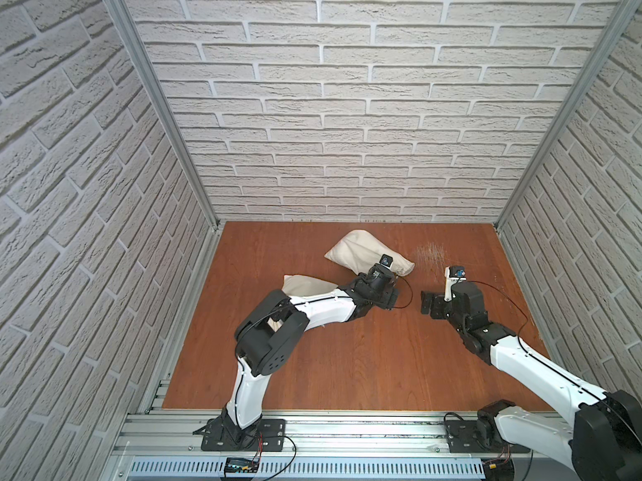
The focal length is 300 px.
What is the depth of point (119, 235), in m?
0.734
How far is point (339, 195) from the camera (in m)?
1.164
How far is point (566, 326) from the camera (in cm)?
90.1
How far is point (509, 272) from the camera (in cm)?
109.0
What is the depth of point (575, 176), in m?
0.874
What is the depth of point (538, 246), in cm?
103.2
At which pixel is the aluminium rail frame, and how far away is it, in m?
(387, 449), 0.765 m
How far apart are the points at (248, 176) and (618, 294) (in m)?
1.143
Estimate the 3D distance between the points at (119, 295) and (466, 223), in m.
1.209
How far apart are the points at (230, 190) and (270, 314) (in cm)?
76.8
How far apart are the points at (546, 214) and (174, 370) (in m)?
1.255
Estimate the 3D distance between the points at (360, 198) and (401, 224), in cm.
20.4
